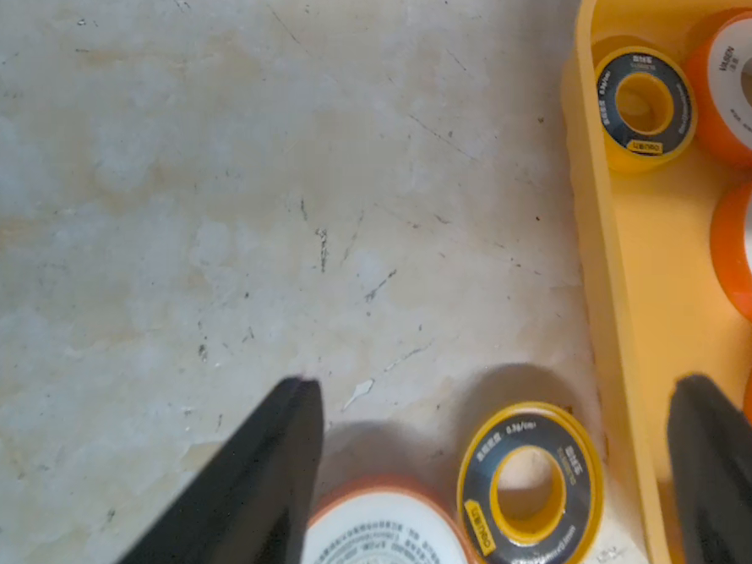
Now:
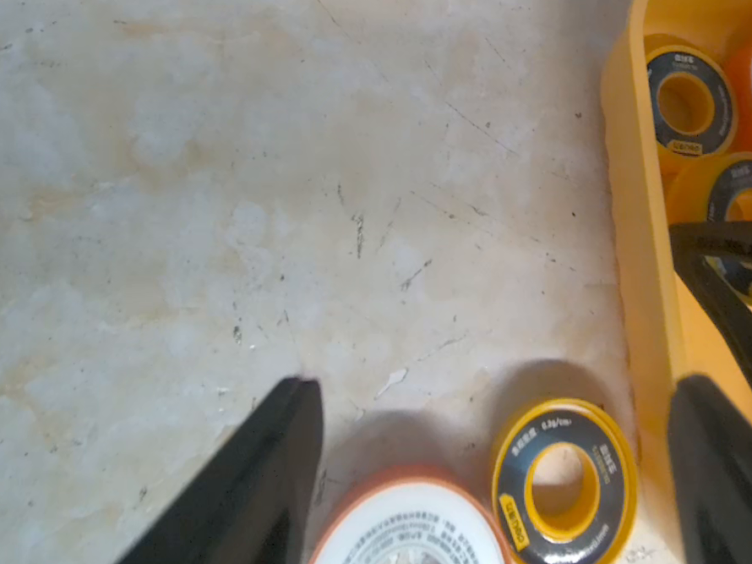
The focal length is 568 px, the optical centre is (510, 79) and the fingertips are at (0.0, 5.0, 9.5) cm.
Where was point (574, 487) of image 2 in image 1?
[543, 490]
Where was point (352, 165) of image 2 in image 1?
[315, 180]
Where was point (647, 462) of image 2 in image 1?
[614, 461]
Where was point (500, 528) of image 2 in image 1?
[465, 534]
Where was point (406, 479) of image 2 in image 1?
[372, 489]
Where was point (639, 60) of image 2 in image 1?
[587, 63]
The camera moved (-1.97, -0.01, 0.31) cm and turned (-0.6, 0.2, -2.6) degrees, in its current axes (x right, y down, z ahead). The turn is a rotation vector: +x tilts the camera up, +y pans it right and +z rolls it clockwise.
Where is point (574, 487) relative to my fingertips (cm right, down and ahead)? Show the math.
Same point in image 1: (543, 490)
Lens distortion: small
Corrected for the turn = (543, 490) rotated by (0.6, -0.2, 2.6) degrees = (522, 482)
Parallax in x = 522 − 574 = -52 px
Pixels from centre = 522 − 510 = 12 px
Depth = (focal length × move right − pixels from centre × move ahead) / parallax = (568 × (-1.97) − 12 × 0.31) / (-52) = (-1118.96 − 3.72) / (-52) = -1122.68 / (-52) = 21.6 cm
Right of the camera ≈ 2.5 cm
Down from the camera ≈ 14.6 cm
Offset = (right, down, depth) − fingertips = (2.5, 14.6, 21.6) − (0.0, 5.0, 9.5) = (2.5, 9.6, 12.1) cm
Between the fingers? no
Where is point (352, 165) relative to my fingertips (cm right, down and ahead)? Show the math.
Same point in image 1: (315, 180)
Lens distortion: small
Corrected for the turn = (315, 180) rotated by (0.6, -0.2, 2.6) degrees = (309, 165)
Parallax in x = 309 − 352 = -43 px
Pixels from centre = 309 − 510 = -201 px
Depth = (focal length × move right − pixels from centre × move ahead) / parallax = (568 × (-1.97) − (-201) × 0.31) / (-43) = (-1118.96 − (-62.31)) / (-43) = -1056.65 / (-43) = 24.6 cm
Right of the camera ≈ -6.8 cm
Down from the camera ≈ 3.5 cm
Offset = (right, down, depth) − fingertips = (-6.8, 3.5, 24.6) − (0.0, 5.0, 9.5) = (-6.8, -1.5, 15.1) cm
Between the fingers? no
